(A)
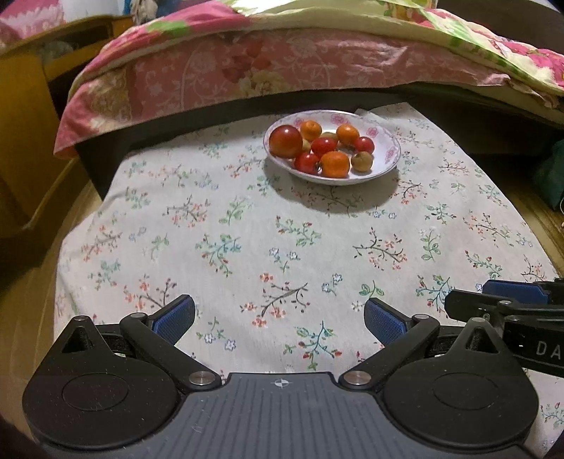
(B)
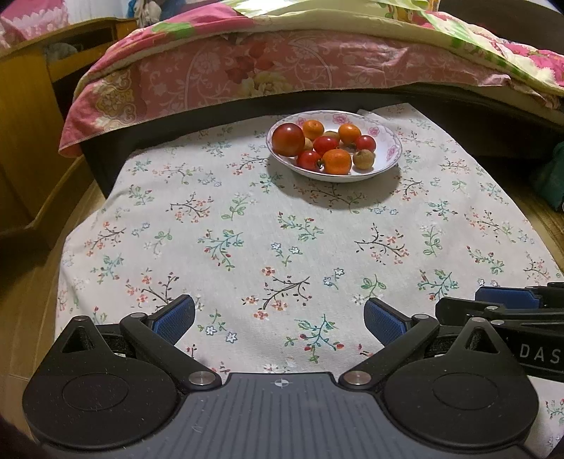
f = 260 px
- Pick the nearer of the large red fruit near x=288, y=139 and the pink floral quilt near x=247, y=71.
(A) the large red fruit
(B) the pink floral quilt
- (A) the large red fruit
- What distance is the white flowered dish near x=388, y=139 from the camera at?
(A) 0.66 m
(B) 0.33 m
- (B) 0.33 m
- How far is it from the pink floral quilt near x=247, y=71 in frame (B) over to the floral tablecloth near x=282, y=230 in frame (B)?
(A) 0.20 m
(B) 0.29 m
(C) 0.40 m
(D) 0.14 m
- (B) 0.29 m
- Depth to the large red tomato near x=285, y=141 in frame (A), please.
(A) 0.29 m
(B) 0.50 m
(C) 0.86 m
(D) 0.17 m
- (A) 0.29 m
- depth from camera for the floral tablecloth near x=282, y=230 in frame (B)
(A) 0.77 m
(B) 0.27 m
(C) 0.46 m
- (B) 0.27 m
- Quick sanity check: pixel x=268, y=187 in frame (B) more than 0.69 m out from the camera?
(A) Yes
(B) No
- (B) No
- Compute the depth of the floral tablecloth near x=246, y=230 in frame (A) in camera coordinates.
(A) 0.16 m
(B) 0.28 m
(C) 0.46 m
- (B) 0.28 m
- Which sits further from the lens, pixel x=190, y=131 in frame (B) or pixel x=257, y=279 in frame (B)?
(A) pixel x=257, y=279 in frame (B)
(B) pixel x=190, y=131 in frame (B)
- (B) pixel x=190, y=131 in frame (B)
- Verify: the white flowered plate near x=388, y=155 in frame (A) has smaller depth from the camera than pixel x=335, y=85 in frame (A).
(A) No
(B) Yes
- (B) Yes
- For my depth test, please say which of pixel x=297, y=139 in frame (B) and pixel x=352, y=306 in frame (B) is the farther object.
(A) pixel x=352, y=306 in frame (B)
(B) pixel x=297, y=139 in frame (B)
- (B) pixel x=297, y=139 in frame (B)
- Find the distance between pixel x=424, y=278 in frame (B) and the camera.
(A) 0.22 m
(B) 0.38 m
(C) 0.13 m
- (A) 0.22 m
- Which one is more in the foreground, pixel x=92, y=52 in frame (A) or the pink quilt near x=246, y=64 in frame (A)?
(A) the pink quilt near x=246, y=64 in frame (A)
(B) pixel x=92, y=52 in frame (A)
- (A) the pink quilt near x=246, y=64 in frame (A)
